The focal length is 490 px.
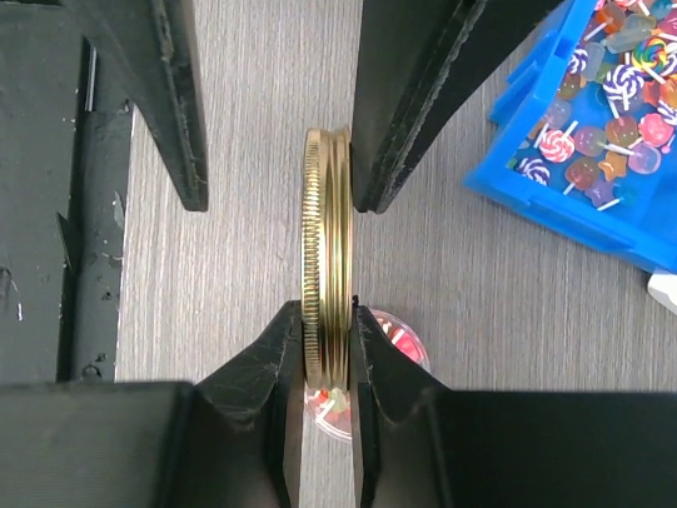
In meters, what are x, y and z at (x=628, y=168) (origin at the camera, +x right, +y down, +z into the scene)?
(0.214, -0.063, 0.359)

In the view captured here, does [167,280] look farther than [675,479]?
Yes

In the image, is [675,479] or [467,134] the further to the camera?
[467,134]

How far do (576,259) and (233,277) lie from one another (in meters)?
0.256

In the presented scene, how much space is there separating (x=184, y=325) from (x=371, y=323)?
26.6 cm

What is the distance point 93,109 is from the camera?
0.376 m

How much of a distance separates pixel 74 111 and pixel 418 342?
301 millimetres

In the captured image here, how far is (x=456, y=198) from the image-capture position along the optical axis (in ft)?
1.197

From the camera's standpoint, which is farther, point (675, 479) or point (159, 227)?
point (159, 227)

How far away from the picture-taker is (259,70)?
36.6 cm

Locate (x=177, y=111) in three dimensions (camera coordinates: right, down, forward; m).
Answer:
(-0.027, -0.024, 0.081)

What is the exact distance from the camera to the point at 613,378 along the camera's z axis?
14.28 inches

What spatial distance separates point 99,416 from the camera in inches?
1.30

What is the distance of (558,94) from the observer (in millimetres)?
359

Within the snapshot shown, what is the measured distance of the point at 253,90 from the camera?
1.200 feet

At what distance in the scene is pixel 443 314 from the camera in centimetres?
36.2

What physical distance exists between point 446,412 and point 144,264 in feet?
1.178

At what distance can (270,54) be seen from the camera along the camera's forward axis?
367 millimetres

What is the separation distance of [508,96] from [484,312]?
0.498ft

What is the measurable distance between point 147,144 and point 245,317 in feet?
0.486

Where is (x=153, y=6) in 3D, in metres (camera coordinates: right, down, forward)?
(-0.024, -0.032, 0.063)
